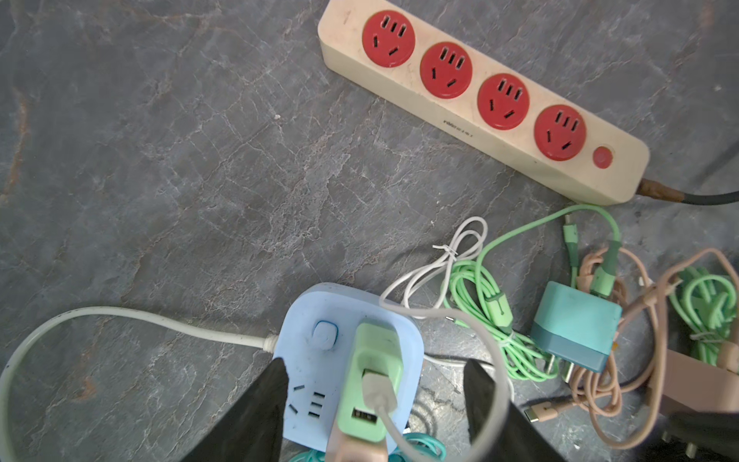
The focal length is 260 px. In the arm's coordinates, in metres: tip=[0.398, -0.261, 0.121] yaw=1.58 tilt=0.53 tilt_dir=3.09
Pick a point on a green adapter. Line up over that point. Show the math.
Green adapter: at (375, 359)
Going straight down, the gripper lands at: (372, 337)
Error right in the picture ~ 0.001 m
Error up in the picture ~ -0.008 m
Picture right, in the arm's axes = (cos(yaw), sin(yaw)) = (cos(1.58), sin(1.58)) = (-0.009, 1.000)
Picture up, in the arm's axes = (-sin(yaw), cos(yaw)) = (-1.000, -0.009)
Move = error right * picture right + error up * picture up = 0.001 * (-0.009, 1.000) + (-0.008) * (-1.000, -0.009) = (0.008, 0.001) m
New position = tip + move = (0.398, -0.261) + (0.008, 0.001) = (0.406, -0.260) m
Length of the move = sqrt(0.008**2 + 0.001**2) = 0.008 m
Already lined up (within 0.02 m)? 0.008 < 0.02, so yes
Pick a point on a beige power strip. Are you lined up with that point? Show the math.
Beige power strip: at (480, 100)
Going straight down, the gripper lands at: (372, 337)
Error right in the picture ~ 0.074 m
Error up in the picture ~ 0.137 m
Picture right, in the arm's axes = (cos(yaw), sin(yaw)) = (cos(1.58), sin(1.58)) = (-0.009, 1.000)
Picture up, in the arm's axes = (-sin(yaw), cos(yaw)) = (-1.000, -0.009)
Move = error right * picture right + error up * picture up = 0.074 * (-0.009, 1.000) + 0.137 * (-1.000, -0.009) = (-0.138, 0.073) m
New position = tip + move = (0.398, -0.261) + (-0.138, 0.073) = (0.260, -0.188) m
Length of the move = sqrt((-0.138)**2 + 0.073**2) = 0.156 m
Lined up (within 0.02 m)? 0.156 >= 0.02, so no
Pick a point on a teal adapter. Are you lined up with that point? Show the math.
Teal adapter: at (576, 323)
Going straight down, the gripper lands at: (372, 337)
Error right in the picture ~ 0.135 m
Error up in the picture ~ -0.004 m
Picture right, in the arm's axes = (cos(yaw), sin(yaw)) = (cos(1.58), sin(1.58)) = (-0.009, 1.000)
Picture up, in the arm's axes = (-sin(yaw), cos(yaw)) = (-1.000, -0.009)
Move = error right * picture right + error up * picture up = 0.135 * (-0.009, 1.000) + (-0.004) * (-1.000, -0.009) = (0.003, 0.135) m
New position = tip + move = (0.398, -0.261) + (0.003, 0.135) = (0.401, -0.126) m
Length of the move = sqrt(0.003**2 + 0.135**2) = 0.135 m
Lined up (within 0.02 m)? 0.135 >= 0.02, so no
